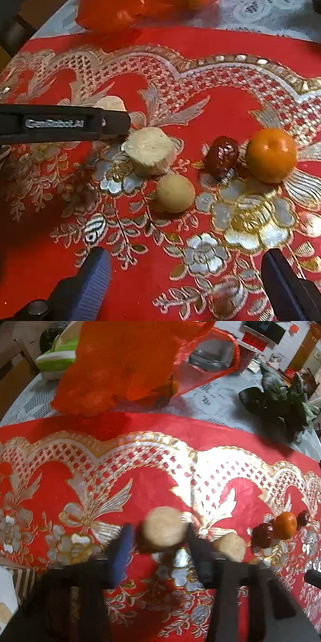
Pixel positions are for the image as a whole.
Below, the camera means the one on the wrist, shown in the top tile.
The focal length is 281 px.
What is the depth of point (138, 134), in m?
0.20
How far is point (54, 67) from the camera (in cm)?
32.9
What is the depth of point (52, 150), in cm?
25.4
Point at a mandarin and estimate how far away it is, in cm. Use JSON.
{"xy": [270, 154], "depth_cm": 15.5}
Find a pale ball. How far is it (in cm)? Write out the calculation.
Pixel: (174, 192)
Edge pixels: (155, 188), (194, 199)
Span in the image = sqrt((194 - 155)^2 + (199 - 188)^2) = 41 px
Physical span ≈ 2.5 cm
Depth = focal length * physical span / span in the image = 281 * 2.5 / 41 = 17.1 cm
